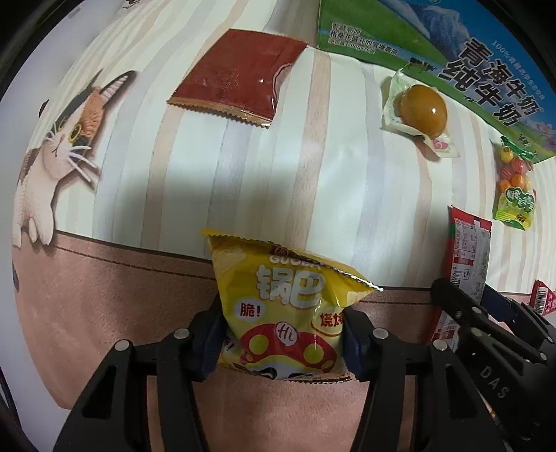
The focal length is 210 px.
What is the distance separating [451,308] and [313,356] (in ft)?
0.357

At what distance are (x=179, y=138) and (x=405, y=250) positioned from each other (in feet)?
0.564

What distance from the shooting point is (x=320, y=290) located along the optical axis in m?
0.080

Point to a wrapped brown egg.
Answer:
[420,107]

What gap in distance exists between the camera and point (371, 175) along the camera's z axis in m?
0.129

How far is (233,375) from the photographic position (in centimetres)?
12.4

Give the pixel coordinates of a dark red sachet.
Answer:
(240, 80)

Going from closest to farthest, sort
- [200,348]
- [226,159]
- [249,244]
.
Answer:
[200,348] < [249,244] < [226,159]

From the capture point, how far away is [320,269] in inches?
3.29

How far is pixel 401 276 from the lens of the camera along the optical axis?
5.13 inches

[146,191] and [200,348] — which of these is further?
[146,191]

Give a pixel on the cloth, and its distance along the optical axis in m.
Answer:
(278, 173), 0.126 m

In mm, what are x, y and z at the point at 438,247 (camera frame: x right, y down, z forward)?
(124, 9, 131)

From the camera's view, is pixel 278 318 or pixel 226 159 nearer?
pixel 278 318

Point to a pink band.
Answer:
(104, 296)

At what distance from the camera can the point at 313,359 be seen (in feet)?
0.243

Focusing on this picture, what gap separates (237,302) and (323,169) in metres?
0.092

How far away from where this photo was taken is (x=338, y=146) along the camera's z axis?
0.419ft

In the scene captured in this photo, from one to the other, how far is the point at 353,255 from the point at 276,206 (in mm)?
56

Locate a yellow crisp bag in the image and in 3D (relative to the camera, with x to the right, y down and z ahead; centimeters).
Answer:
[285,306], at (0.3, 2.7, 8.0)

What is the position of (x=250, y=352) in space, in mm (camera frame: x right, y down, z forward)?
(-12, 47, 77)

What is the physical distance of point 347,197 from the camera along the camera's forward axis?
128 mm
